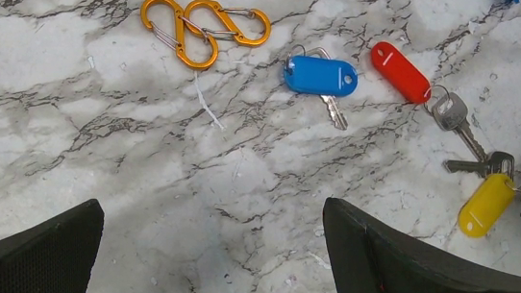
point-to-point distance the red-tagged key at (391, 61)–the yellow-tagged key at (493, 196): 11.0 cm
point-to-point distance the glossy blue-tagged key at (308, 74)–the orange clip at (177, 44): 7.8 cm
the glossy blue-tagged key at (308, 74) width: 2.2 cm
the yellow-tagged key at (493, 196) span across: 2.2 cm
max dimension of the red-tagged key at (391, 61): 4.8 cm
